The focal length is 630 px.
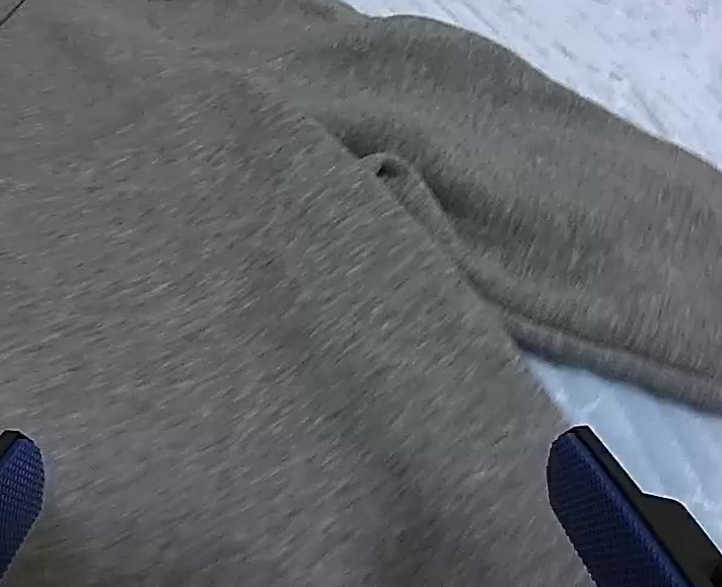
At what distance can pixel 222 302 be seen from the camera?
20.1 cm

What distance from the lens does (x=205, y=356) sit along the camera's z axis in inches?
7.54

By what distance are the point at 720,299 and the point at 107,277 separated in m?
0.247

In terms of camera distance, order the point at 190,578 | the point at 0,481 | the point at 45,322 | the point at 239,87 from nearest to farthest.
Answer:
the point at 0,481 < the point at 190,578 < the point at 45,322 < the point at 239,87

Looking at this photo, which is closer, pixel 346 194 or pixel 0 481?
pixel 0 481

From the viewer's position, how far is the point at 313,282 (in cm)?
20.3

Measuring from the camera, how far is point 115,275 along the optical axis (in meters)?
0.202

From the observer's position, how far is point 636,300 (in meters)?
0.233

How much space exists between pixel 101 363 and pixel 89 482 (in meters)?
0.039

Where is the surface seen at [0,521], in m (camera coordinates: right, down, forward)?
(-0.059, 0.040, 0.087)

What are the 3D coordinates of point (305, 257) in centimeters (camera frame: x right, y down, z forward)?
(-1.8, -1.2, 20.7)

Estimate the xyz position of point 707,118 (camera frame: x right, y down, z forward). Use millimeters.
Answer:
(225, -107, 345)

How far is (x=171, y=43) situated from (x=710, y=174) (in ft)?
0.918

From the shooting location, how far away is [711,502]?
0.206 meters

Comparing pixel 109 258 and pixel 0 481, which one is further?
pixel 109 258

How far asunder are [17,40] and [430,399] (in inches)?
10.82

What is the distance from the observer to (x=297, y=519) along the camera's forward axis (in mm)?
170

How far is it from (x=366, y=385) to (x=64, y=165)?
0.148m

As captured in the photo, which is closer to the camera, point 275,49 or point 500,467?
point 500,467

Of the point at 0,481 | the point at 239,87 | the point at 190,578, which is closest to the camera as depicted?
the point at 0,481

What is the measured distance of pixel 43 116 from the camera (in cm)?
24.1

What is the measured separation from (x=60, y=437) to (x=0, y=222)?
95 millimetres

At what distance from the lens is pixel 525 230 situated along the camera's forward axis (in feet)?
0.786
